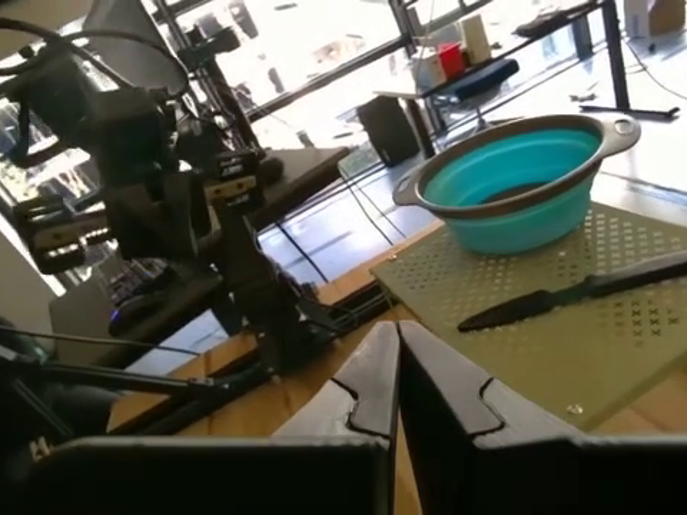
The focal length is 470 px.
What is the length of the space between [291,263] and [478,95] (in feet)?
5.51

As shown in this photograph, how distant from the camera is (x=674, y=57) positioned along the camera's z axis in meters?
3.33

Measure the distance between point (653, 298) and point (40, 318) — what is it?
3781 millimetres

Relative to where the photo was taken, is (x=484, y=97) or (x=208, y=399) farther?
(x=484, y=97)

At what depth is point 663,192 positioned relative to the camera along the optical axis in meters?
2.13

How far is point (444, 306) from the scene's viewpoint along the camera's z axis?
44.3 centimetres

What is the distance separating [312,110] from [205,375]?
319.9 centimetres

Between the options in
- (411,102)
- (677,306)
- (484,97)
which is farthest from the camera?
(484,97)

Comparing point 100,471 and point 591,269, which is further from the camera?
point 591,269

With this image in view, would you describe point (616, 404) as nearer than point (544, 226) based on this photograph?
Yes

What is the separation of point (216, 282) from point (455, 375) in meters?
0.98

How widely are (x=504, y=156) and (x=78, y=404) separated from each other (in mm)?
752

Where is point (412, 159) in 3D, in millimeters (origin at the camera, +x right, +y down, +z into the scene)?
(563, -791, 3710)

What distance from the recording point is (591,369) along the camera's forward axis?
0.32 metres

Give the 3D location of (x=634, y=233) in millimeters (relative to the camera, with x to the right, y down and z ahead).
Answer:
(265, -21, 408)

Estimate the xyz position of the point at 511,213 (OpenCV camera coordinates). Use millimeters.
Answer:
(149, -39, 404)

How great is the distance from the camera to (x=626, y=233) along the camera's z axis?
16.27 inches

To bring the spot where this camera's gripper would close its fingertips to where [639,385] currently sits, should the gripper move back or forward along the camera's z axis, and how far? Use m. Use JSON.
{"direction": "forward", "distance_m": 0.184}

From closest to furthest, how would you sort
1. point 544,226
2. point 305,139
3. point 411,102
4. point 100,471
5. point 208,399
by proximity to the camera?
point 100,471 → point 544,226 → point 208,399 → point 411,102 → point 305,139

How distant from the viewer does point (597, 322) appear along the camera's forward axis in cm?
34.7

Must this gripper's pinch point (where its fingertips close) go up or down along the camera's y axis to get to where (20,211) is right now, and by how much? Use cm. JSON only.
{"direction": "up", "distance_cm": 5.0}

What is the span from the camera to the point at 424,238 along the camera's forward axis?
571mm

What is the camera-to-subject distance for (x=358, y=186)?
3786 mm

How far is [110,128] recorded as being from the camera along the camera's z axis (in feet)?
1.13

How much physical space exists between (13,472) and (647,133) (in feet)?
10.42

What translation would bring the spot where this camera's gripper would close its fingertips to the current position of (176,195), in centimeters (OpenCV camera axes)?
(-14.1, -6.6, 24.8)

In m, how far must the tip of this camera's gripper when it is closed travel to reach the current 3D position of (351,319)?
0.65
